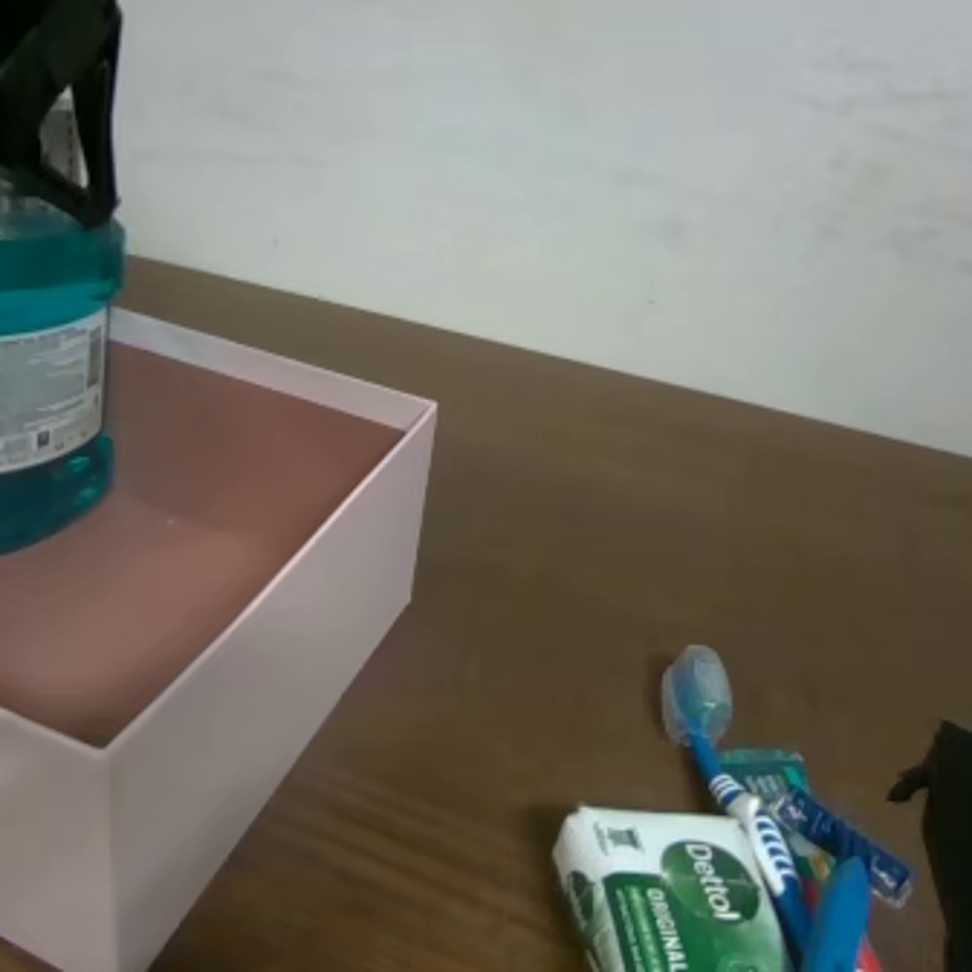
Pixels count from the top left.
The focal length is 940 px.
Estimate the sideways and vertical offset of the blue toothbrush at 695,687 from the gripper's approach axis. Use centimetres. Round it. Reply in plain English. The alignment correction needed for the blue toothbrush at 695,687 in gripper coordinates is 10cm right and 14cm down.
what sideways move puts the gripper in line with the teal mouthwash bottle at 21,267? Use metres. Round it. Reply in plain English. Lining my fingers up with the teal mouthwash bottle at 21,267 takes a sideways move of 0.14m left.
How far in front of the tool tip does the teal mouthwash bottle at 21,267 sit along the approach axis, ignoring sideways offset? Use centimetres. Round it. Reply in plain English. The approach-axis offset between the TCP and the teal mouthwash bottle at 21,267 is 26cm.
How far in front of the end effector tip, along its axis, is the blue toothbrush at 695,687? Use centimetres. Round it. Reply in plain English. Along the tool axis, the blue toothbrush at 695,687 sits beyond the tool tip by 20cm.
